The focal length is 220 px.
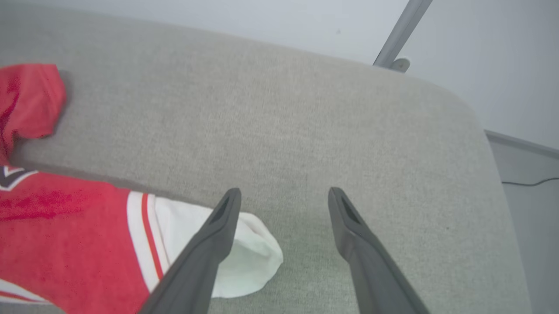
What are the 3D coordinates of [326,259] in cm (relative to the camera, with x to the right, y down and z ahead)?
(4.2, 9.2, 19.3)

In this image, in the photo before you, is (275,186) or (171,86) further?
(171,86)

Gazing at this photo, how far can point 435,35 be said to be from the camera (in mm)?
465

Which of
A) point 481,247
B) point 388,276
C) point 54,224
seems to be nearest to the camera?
point 388,276

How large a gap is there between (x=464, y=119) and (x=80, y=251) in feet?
1.563

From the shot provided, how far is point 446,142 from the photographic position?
0.288 meters

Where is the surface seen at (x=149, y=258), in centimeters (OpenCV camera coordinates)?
(-8.8, 6.9, 14.3)

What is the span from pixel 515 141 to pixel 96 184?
115.7 centimetres

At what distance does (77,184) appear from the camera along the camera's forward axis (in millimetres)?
158

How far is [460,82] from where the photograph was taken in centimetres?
56.5

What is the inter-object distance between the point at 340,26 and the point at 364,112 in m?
0.264

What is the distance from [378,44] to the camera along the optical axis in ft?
1.546

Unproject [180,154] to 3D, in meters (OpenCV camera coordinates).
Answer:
(-0.097, -0.002, 0.213)

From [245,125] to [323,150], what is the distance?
3.58 inches

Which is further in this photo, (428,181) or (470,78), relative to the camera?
(470,78)

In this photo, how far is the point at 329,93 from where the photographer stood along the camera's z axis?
0.286 meters

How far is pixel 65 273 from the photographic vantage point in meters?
0.132

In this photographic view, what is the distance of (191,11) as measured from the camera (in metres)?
0.440

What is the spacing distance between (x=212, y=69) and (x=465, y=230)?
353 mm

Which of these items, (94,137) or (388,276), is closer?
(388,276)

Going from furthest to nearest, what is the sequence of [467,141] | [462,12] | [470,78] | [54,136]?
[470,78] → [462,12] → [467,141] → [54,136]

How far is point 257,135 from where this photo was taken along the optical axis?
0.772 feet

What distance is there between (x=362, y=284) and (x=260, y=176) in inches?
6.16
